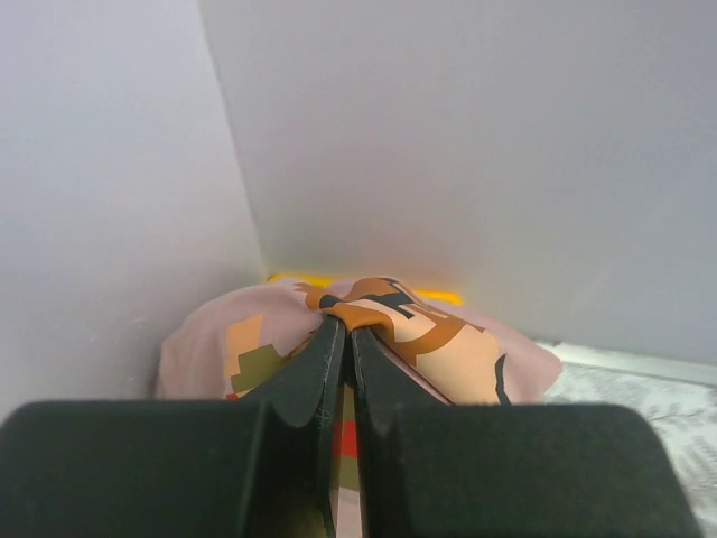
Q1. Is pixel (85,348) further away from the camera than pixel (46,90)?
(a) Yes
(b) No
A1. a

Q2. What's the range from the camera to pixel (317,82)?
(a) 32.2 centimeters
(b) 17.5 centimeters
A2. a

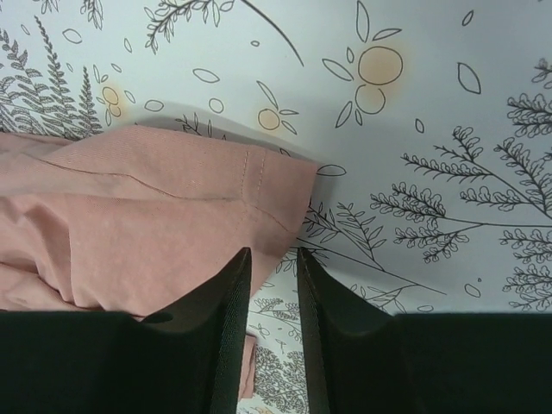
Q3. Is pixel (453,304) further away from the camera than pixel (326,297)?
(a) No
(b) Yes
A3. b

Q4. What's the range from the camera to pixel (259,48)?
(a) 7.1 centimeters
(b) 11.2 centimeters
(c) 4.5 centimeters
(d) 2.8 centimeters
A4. b

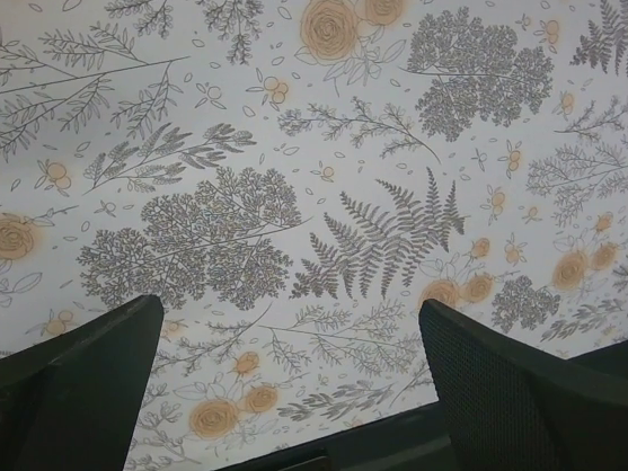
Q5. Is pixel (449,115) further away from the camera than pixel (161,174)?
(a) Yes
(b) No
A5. a

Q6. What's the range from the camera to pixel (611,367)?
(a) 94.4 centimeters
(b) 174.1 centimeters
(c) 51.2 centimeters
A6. c

